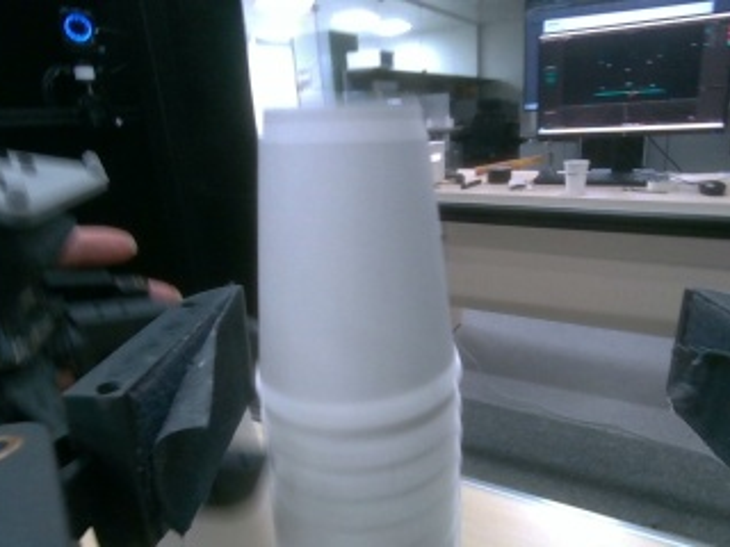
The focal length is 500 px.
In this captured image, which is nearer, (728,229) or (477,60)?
(728,229)

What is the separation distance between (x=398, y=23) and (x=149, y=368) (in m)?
4.608

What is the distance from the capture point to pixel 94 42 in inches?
52.40

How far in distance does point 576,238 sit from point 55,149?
145.6 centimetres

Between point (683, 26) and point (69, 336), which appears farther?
point (683, 26)

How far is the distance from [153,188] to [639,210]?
1.301 m

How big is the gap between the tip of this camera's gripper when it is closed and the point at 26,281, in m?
0.141

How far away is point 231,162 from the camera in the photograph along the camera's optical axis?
1531 millimetres

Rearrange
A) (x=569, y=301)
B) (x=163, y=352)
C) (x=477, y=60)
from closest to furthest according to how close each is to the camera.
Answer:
1. (x=163, y=352)
2. (x=569, y=301)
3. (x=477, y=60)

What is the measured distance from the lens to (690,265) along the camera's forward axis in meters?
1.342

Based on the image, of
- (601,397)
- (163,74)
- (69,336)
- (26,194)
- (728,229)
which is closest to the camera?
(26,194)

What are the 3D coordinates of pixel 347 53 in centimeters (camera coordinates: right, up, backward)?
(-13.8, 190.8, -431.9)

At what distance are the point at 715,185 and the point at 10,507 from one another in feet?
5.614

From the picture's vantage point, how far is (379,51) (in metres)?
4.192

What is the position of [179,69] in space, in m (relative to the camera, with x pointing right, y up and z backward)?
(-0.509, 0.564, -1.415)

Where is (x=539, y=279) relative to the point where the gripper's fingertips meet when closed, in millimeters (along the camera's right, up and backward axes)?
(546, -10, -1445)

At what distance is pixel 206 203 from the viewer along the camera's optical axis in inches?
60.12

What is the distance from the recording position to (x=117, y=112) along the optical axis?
54.82 inches

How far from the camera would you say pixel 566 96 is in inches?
72.31

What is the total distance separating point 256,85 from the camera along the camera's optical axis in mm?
1542

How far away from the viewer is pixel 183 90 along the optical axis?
1429 mm

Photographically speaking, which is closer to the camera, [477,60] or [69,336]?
[69,336]

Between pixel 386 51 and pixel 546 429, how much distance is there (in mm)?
3561

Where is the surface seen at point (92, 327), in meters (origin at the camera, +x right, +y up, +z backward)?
(-0.102, -0.020, -0.196)

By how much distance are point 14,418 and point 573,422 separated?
1.734 meters

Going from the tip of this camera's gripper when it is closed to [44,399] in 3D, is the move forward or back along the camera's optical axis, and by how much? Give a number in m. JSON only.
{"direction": "forward", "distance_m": 0.048}

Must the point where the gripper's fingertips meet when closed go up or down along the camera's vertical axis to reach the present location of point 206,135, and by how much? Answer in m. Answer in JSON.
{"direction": "up", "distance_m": 0.409}
